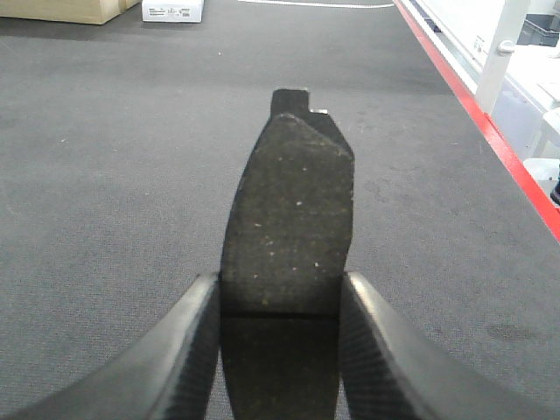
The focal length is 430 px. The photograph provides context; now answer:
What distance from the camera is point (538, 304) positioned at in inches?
15.74

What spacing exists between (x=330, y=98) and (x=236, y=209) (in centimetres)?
66.0

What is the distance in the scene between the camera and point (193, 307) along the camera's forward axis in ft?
0.336

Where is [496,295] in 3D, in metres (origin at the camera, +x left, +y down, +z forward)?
(-0.203, 0.093, 0.406)

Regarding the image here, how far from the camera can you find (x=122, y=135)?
0.610m

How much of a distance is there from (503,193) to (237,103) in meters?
0.414

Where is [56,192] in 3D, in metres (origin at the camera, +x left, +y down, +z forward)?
(0.254, -0.004, 0.499)

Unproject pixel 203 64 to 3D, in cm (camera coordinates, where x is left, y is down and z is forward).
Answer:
(14.8, -25.8, 85.1)

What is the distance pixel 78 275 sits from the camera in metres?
0.402

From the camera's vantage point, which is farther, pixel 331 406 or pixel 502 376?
pixel 502 376

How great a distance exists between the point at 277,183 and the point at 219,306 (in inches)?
1.50

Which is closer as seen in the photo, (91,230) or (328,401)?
(328,401)

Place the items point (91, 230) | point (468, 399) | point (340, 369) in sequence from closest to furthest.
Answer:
point (468, 399), point (340, 369), point (91, 230)

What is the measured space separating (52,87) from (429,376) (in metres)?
0.793

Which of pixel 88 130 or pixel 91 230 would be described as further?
pixel 88 130

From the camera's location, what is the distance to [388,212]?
49.8cm

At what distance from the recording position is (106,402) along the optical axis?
0.242 ft

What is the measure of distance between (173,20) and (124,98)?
0.438m

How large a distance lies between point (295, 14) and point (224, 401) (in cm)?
107.5

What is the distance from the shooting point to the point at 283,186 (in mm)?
119

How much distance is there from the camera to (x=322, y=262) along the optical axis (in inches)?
4.77

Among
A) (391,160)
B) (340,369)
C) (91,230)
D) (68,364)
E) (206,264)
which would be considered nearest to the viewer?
(340,369)

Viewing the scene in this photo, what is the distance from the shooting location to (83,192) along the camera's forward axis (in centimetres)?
50.2
